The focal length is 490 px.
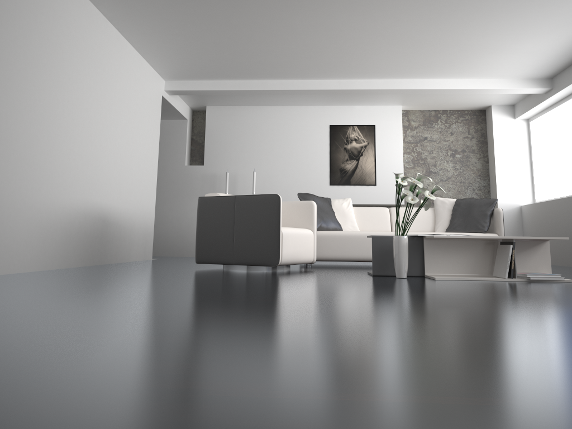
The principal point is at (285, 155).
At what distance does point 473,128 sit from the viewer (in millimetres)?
8250

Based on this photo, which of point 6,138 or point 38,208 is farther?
point 38,208

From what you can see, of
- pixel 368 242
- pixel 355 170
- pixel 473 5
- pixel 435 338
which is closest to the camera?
pixel 435 338

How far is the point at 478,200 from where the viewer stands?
574 centimetres

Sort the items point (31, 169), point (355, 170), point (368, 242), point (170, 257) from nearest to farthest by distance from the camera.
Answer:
point (31, 169)
point (368, 242)
point (170, 257)
point (355, 170)

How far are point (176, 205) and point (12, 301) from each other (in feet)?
20.1

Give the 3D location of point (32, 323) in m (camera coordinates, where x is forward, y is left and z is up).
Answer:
(1.46, 0.75, -0.50)

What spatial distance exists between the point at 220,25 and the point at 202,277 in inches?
112

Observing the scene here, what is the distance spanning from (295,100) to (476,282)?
197 inches

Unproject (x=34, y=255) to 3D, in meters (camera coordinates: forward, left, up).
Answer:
(3.80, 1.94, -0.77)

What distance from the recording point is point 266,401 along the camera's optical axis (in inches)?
30.5

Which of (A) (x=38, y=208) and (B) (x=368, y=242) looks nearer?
(A) (x=38, y=208)

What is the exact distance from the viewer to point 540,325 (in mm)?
1567

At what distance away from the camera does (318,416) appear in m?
0.71

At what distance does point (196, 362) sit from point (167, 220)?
7233mm

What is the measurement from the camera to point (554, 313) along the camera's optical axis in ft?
6.06

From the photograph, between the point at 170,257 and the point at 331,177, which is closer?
the point at 170,257

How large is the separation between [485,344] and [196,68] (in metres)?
5.78

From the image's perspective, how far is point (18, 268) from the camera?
3592mm

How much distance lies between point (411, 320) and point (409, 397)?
86 centimetres

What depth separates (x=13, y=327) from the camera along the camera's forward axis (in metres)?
1.39

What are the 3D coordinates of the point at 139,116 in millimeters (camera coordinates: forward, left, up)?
(6032, 1798, 478)

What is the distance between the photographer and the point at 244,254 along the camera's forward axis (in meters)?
4.27
